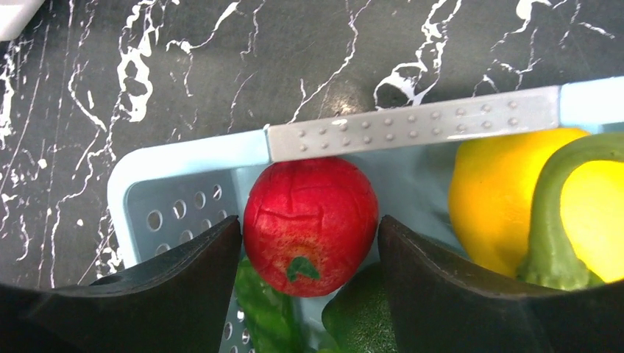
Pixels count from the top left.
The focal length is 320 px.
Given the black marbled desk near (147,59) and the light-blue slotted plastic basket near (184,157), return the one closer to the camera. the light-blue slotted plastic basket
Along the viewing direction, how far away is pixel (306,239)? 125 millimetres
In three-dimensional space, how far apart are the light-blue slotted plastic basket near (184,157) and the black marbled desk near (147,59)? 122 millimetres
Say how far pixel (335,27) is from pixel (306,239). 112 millimetres
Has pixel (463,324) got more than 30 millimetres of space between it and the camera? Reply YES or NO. YES
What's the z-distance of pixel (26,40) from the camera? 206 millimetres
